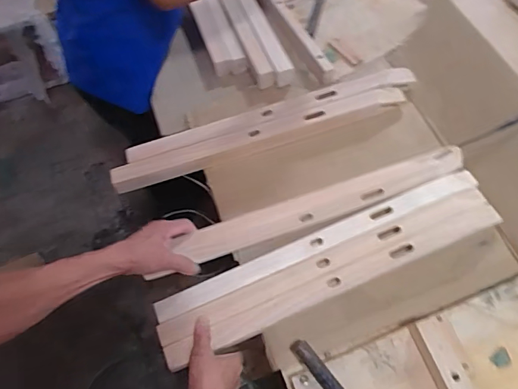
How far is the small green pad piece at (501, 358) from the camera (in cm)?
61.3
